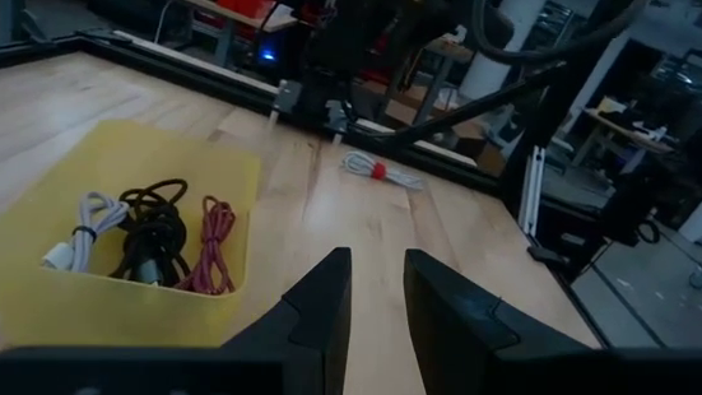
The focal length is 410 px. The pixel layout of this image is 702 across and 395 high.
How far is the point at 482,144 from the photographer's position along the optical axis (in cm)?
322.5

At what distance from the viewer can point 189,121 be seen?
53.0 centimetres

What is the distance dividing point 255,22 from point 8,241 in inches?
72.12

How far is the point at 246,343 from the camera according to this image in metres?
0.059

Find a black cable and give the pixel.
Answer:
(154, 237)

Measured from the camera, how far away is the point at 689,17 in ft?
13.746

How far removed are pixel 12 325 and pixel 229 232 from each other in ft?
0.507

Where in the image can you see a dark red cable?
(214, 244)

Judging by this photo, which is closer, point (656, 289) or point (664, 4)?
point (656, 289)

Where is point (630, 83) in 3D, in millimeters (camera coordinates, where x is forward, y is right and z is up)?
(4316, 2918, 1192)

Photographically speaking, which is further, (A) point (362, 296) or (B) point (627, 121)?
(B) point (627, 121)

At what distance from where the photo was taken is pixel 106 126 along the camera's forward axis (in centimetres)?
31.2

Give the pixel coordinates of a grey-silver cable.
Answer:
(79, 236)

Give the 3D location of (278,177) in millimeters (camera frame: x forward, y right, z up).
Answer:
(489, -86, 23)

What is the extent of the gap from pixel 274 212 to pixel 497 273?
266mm

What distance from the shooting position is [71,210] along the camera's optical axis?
27.1 cm

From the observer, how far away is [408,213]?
53.4cm

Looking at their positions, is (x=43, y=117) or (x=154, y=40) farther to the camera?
(x=154, y=40)

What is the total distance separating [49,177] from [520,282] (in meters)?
0.463

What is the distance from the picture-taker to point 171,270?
0.901 ft
